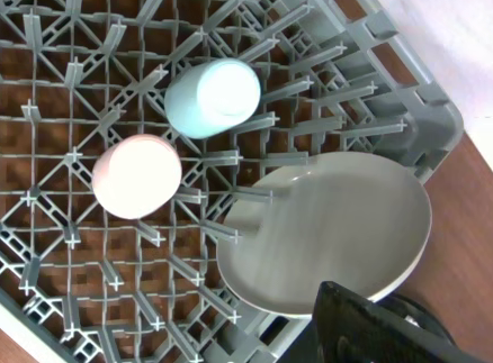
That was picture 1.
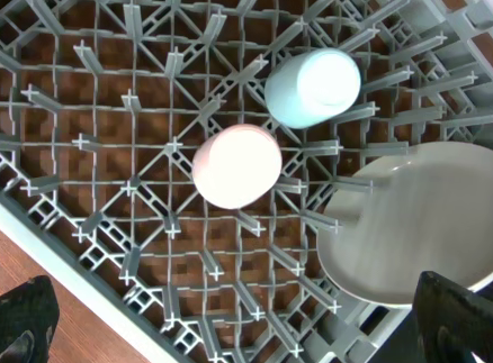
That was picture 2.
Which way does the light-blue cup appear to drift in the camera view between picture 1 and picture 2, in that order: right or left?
right
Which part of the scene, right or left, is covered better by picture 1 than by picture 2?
right
